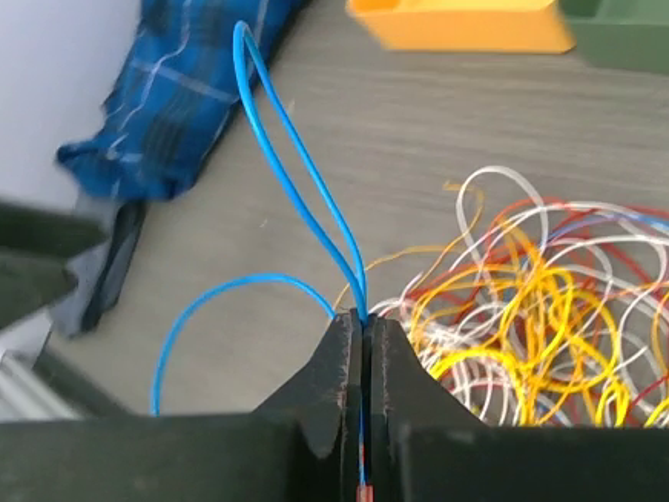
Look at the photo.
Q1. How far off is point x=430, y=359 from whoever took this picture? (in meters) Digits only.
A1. 0.394

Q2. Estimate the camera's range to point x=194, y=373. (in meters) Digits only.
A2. 0.563

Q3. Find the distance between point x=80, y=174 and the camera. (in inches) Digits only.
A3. 25.2

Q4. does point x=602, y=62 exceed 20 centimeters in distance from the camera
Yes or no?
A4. yes

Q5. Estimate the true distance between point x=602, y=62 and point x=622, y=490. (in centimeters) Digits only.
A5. 42.5

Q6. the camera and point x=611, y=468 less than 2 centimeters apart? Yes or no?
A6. no

